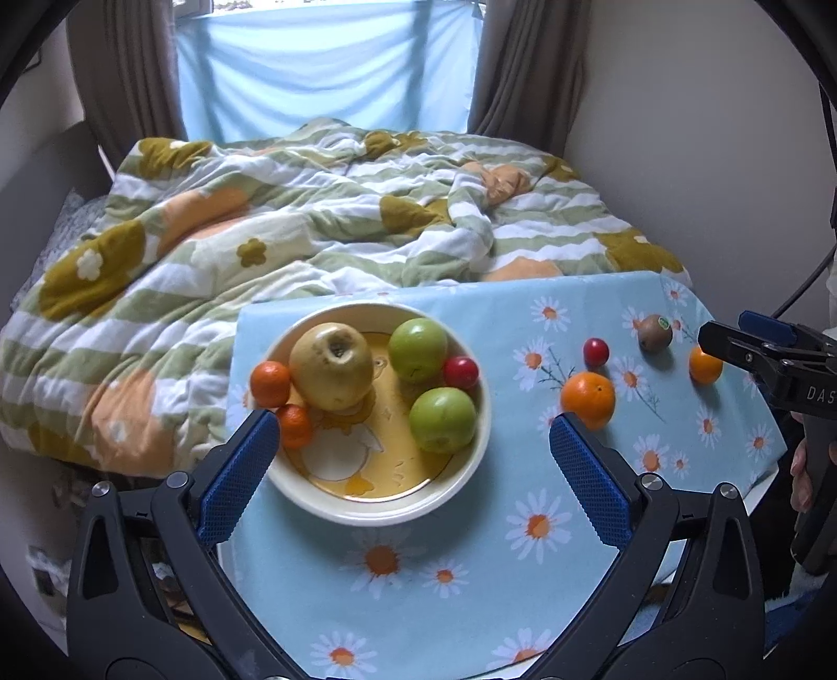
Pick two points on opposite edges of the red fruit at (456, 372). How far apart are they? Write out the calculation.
True size ≈ 3.0 cm
Endpoints: (442, 372), (478, 372)
Size in the image = 478 - 442 = 36 px
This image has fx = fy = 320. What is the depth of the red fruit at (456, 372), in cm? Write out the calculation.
Distance = focal length * true size / size in the image = 320 * 3.0 / 36 = 26.7 cm
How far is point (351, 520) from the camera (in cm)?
18.9
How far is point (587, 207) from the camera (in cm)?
84.5
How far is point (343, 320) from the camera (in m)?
0.306
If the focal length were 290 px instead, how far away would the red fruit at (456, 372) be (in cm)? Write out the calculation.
Distance = focal length * true size / size in the image = 290 * 3.0 / 36 = 24.2 cm
